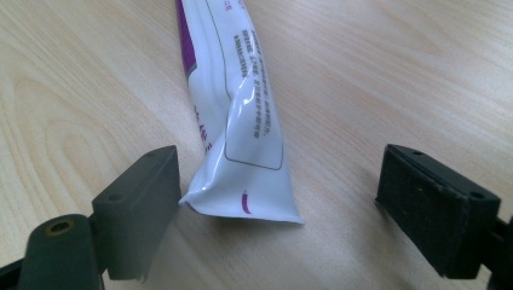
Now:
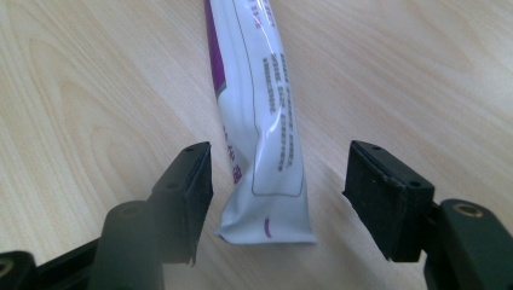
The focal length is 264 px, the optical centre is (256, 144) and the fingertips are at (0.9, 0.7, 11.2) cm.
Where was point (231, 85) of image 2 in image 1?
[202, 64]
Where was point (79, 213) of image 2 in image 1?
[20, 213]
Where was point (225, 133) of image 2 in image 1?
[196, 113]
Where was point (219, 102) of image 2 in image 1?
[189, 83]
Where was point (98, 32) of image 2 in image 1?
[64, 31]
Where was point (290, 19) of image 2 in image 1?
[261, 17]
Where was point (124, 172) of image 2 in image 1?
[80, 164]
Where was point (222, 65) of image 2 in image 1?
[192, 48]
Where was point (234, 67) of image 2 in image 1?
[204, 47]
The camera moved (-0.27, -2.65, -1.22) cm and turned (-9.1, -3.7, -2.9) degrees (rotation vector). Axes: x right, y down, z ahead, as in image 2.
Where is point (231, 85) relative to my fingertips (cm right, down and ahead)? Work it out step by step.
In image 1: (202, 64)
Lens distortion: small
Corrected for the turn = (202, 64) rotated by (9.1, 3.7, 2.9) degrees = (222, 14)
Shift in y = 14 - 85 = -71 px
Pixels from centre = 14 - 144 = -130 px
Depth = (focal length * move down - pixels from centre * move ahead) / shift = (264 * (-2.65) - (-130) * (-1.22)) / (-71) = (-699.6 - 158.6) / (-71) = -858.2 / (-71) = 12.1 cm
Right of the camera = (x - centre x) * depth / focal length = (231 - 256) * 12.1 / 264 = -1.1 cm
Down from the camera = (y - centre y) * depth / focal length = (85 - 144) * 12.1 / 264 = -2.7 cm
From the fingertips = (right, down, depth) - fingertips = (-1.1, -2.7, 12.1) - (0.9, 0.7, 11.2) = (-2.0, -3.4, 0.9) cm
Would the fingertips close on that exact spot? no
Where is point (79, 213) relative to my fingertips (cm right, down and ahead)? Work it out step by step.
In image 1: (20, 213)
Lens distortion: small
Corrected for the turn = (20, 213) rotated by (9.1, 3.7, 2.9) degrees = (52, 157)
Shift in y = 157 - 213 = -56 px
Pixels from centre = 157 - 144 = 13 px
Depth = (focal length * move down - pixels from centre * move ahead) / shift = (264 * (-2.65) - 13 * (-1.22)) / (-56) = (-699.6 - (-15.86)) / (-56) = -683.74 / (-56) = 12.2 cm
Right of the camera = (x - centre x) * depth / focal length = (79 - 256) * 12.2 / 264 = -8.2 cm
Down from the camera = (y - centre y) * depth / focal length = (213 - 144) * 12.2 / 264 = 3.2 cm
From the fingertips = (right, down, depth) - fingertips = (-8.2, 3.2, 12.2) - (0.9, 0.7, 11.2) = (-9.1, 2.5, 1.0) cm
Would the fingertips close on that exact spot? no
